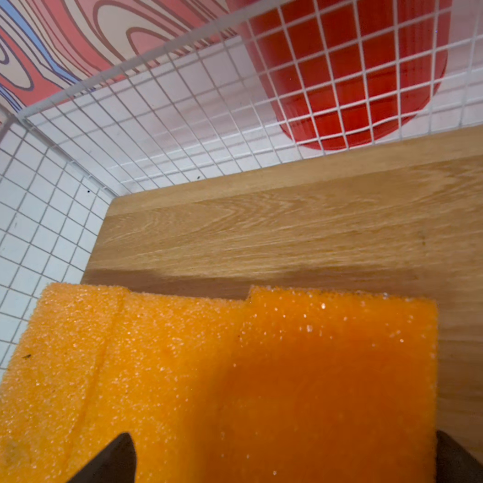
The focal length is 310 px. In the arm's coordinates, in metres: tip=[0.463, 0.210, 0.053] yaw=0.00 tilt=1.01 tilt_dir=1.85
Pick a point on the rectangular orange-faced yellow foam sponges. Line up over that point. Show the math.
Rectangular orange-faced yellow foam sponges: at (329, 380)
Spot straight below the gripper: (277, 449)
Offset right in the picture ≈ 0.019 m
Offset up in the picture ≈ 0.019 m
Picture right, in the arm's axes = (cos(yaw), sin(yaw)) = (cos(0.00), sin(0.00)) = (1.000, 0.000)
Picture up, in the arm's axes = (-sin(yaw), cos(yaw)) = (0.000, 1.000)
Move = offset right × picture right + offset up × picture up = 0.019 × (1.000, 0.000) + 0.019 × (0.000, 1.000) = (0.019, 0.019) m
New position = tip + move = (0.463, 0.210) + (0.019, 0.019) = (0.482, 0.229) m
Length of the move = √(0.019² + 0.019²) = 0.027 m
Lined up to begin with (within 0.02 m)? 0.027 ≥ 0.02, so no
